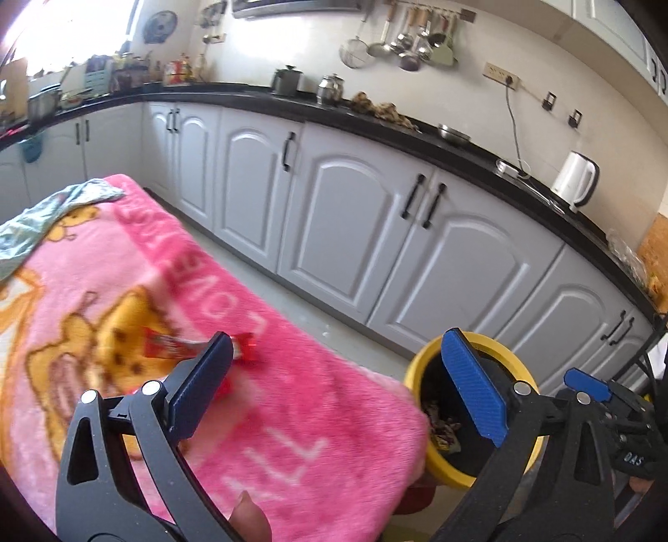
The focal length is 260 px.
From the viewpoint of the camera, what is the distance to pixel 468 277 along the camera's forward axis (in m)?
0.64

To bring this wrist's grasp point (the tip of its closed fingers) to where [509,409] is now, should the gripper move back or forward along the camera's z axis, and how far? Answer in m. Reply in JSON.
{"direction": "back", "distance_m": 0.071}

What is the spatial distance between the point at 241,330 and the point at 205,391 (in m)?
0.18

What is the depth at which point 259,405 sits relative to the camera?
0.19m

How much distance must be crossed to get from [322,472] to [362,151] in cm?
67.5

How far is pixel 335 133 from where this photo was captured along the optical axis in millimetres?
643

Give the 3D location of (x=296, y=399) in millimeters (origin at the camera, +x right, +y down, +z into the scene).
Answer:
(-33, 120, 205)

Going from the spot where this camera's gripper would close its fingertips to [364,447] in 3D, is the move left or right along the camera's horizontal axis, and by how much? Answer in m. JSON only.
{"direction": "right", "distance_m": 0.026}

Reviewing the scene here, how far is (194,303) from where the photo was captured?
25.7 centimetres

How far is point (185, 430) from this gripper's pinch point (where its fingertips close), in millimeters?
87

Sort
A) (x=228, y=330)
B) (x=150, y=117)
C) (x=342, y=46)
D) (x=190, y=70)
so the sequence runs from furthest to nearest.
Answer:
(x=190, y=70)
(x=150, y=117)
(x=342, y=46)
(x=228, y=330)

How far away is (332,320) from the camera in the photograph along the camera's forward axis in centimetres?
101.7

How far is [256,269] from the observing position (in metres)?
1.14

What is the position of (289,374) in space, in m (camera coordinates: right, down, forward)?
(-0.041, 0.102, 0.224)

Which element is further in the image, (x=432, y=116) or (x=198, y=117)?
(x=432, y=116)

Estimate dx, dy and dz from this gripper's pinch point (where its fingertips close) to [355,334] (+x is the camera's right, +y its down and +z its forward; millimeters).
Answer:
(85, 238, 856)

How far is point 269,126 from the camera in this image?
2.386 feet

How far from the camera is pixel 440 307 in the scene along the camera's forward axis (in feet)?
2.38

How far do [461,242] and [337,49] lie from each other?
1.13m

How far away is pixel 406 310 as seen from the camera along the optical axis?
2.605 feet

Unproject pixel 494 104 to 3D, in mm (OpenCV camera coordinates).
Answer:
(687, -686, 777)

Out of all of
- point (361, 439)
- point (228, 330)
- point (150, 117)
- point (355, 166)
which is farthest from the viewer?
point (150, 117)

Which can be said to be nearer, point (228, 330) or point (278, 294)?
point (228, 330)

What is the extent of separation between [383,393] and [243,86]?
1.55 metres

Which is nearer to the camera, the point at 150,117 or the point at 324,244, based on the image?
the point at 324,244

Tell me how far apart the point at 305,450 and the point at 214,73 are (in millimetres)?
2119

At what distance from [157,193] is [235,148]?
86.9 cm
